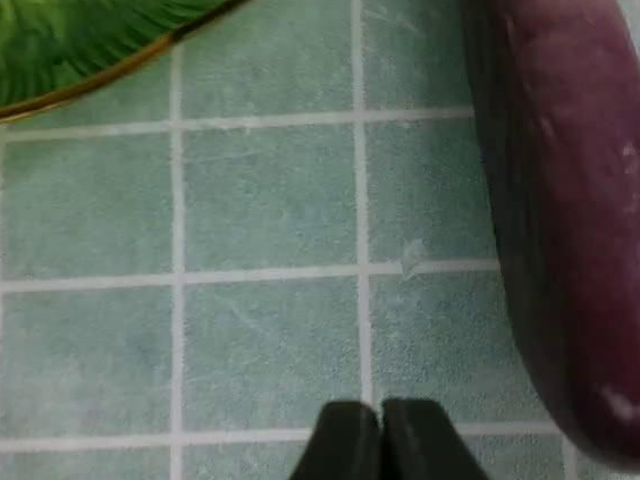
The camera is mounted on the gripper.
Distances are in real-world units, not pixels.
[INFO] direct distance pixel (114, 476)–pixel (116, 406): 17 mm.
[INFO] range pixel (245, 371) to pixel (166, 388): 21 mm.
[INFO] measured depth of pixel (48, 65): 265 mm.
